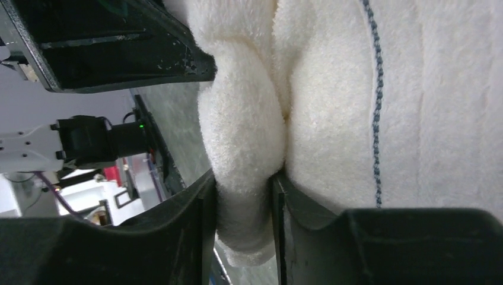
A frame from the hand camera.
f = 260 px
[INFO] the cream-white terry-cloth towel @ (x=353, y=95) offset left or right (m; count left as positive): -0.041
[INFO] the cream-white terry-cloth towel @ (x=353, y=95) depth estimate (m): 0.094
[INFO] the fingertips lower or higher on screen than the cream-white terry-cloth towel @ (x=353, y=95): lower
